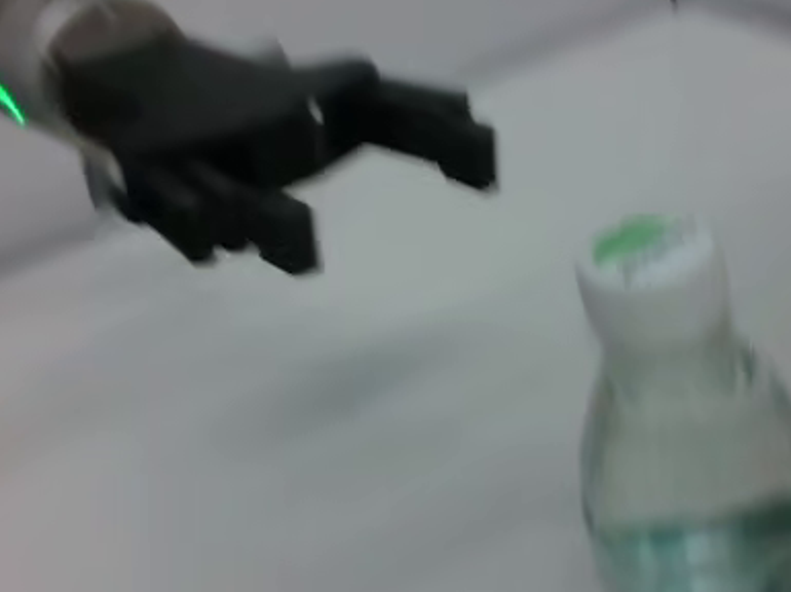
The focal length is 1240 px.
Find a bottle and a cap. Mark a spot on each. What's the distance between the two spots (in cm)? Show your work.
Bottle: at (705, 484), depth ~ 28.8 cm
Cap: at (656, 292), depth ~ 26.3 cm
Difference across the image ~ 4.6 cm
Depth difference = 28.8 - 26.3 = 2.5 cm
Total distance = sqrt(difference across the image**2 + depth difference**2) = sqrt(4.6**2 + 2.5**2) = 5.2 cm
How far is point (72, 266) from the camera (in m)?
0.808
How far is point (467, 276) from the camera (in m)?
0.662
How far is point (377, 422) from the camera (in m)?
0.565
